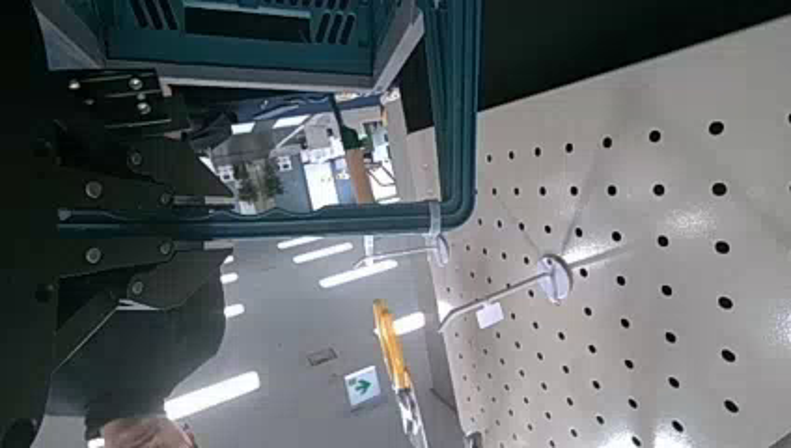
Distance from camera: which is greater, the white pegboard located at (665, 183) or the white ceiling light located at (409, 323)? white ceiling light
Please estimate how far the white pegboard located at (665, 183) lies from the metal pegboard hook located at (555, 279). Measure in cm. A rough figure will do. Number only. 11
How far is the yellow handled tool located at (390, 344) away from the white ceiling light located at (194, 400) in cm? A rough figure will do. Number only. 358
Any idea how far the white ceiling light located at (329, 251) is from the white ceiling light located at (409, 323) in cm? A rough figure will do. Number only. 142
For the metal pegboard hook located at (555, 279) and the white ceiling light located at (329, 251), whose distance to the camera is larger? white ceiling light
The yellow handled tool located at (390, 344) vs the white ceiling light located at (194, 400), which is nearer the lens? yellow handled tool
